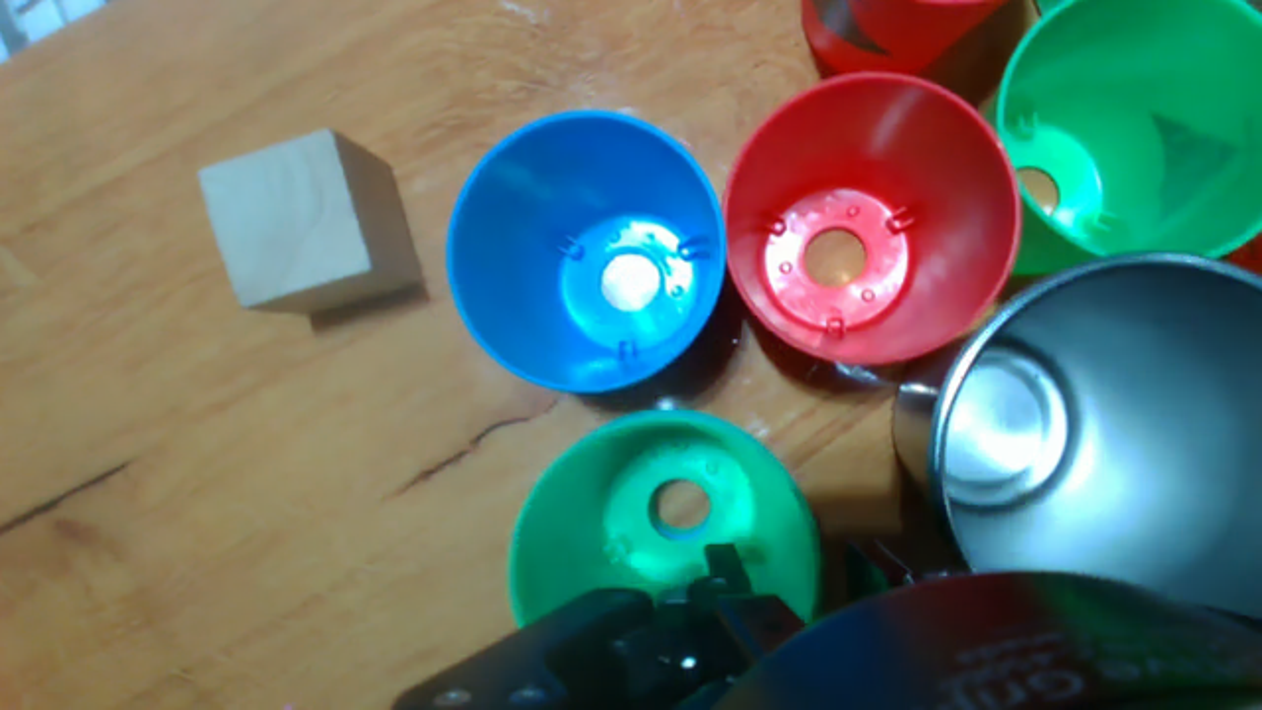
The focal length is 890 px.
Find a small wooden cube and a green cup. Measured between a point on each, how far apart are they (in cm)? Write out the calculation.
Small wooden cube: pixel (304, 206), depth ≈ 28.3 cm
Green cup: pixel (1128, 105), depth ≈ 28.9 cm
Difference in the image plane ≈ 26.6 cm
Depth difference = 28.9 - 28.3 = 0.6 cm
Distance = sqrt(difference in the image plane^2 + depth difference^2) = sqrt(26.6^2 + 0.6^2) = 26.6 cm
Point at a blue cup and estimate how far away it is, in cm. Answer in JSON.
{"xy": [584, 237], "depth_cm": 32.9}
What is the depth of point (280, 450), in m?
0.334
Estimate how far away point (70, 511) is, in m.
0.337
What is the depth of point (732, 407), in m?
0.327
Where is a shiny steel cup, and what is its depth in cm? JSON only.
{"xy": [1079, 425], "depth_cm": 29.9}
